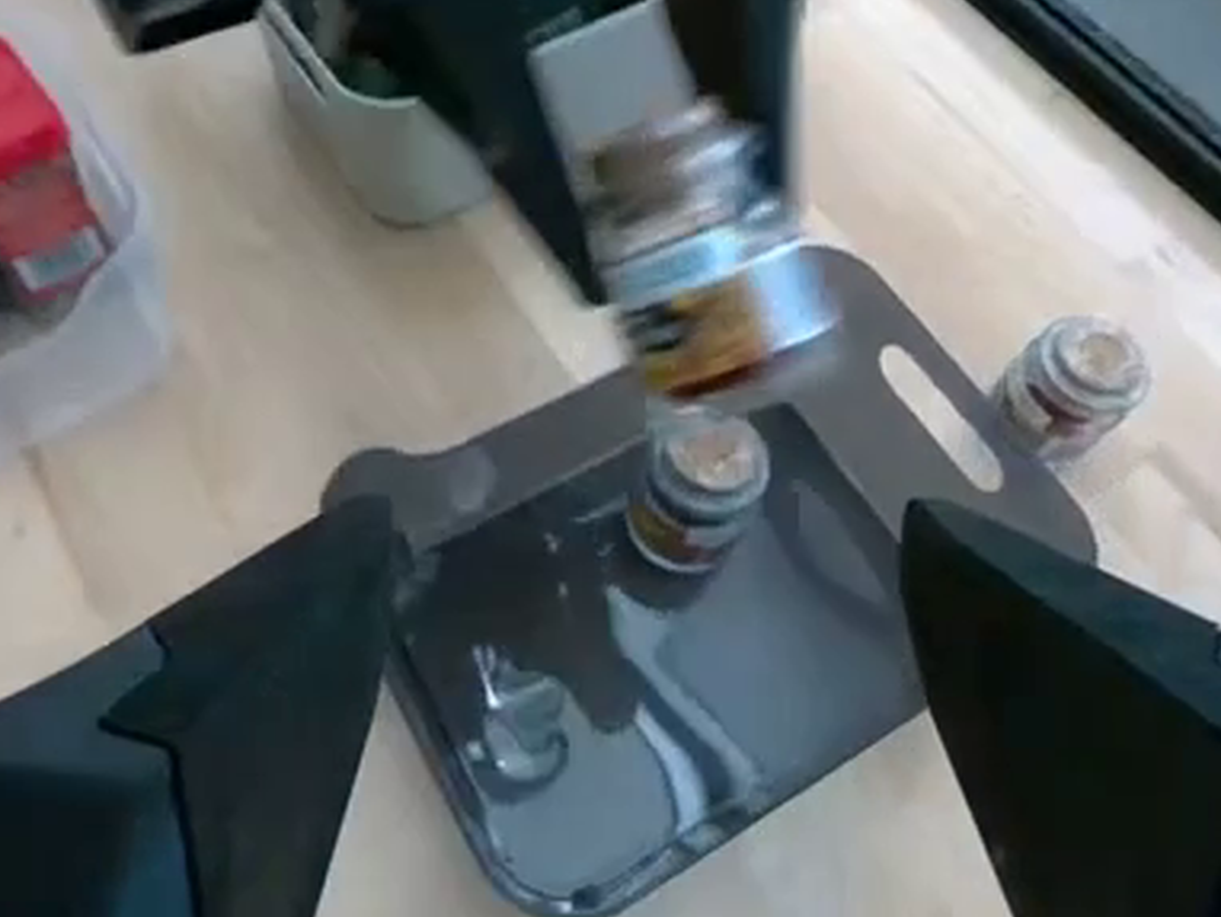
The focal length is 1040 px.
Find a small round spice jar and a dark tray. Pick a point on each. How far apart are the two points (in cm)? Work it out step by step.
Small round spice jar: pixel (1072, 385), depth ≈ 35.8 cm
Dark tray: pixel (688, 691), depth ≈ 34.7 cm
Offset across the image ≈ 16.9 cm
Depth offset = 35.8 - 34.7 = 1.1 cm
Distance = √(offset across the image² + depth offset²) = √(16.9² + 1.1²) = 16.9 cm
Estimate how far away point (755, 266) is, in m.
0.201
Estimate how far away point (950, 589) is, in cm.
9.3
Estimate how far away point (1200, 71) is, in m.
1.824
